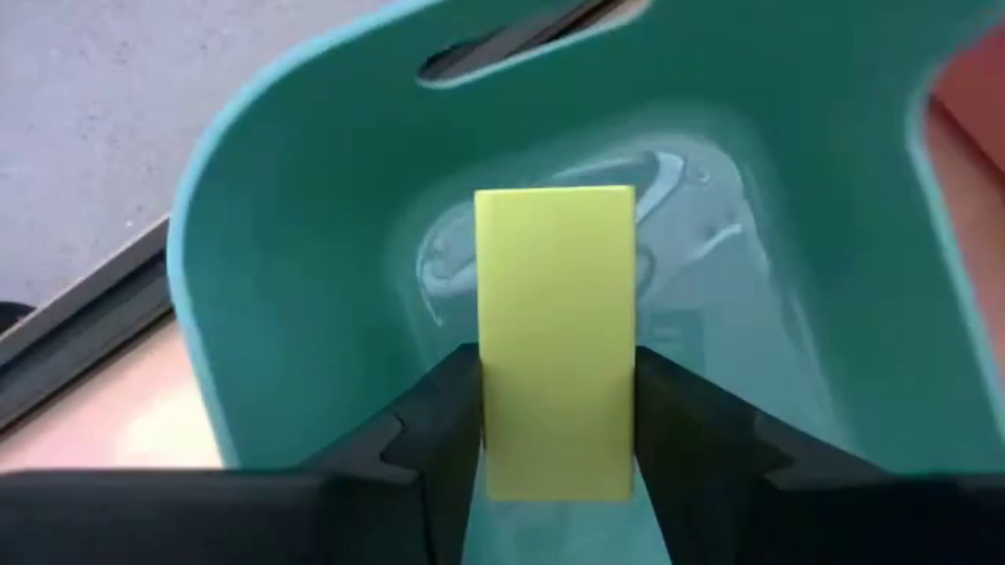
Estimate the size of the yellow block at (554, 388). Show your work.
True size ≈ 5.8 cm
Edge pixels: (554, 189), (554, 499)
Apparent size = 499 - 189 = 310 px
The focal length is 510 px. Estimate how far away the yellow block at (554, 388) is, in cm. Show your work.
Distance = focal length · true size / apparent size = 510 · 5.8 / 310 = 9.5 cm
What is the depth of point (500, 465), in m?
0.096
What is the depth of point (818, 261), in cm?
14.1
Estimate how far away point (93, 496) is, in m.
0.035
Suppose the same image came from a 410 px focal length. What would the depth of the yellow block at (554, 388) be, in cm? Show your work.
Distance = focal length · true size / apparent size = 410 · 5.8 / 310 = 7.7 cm
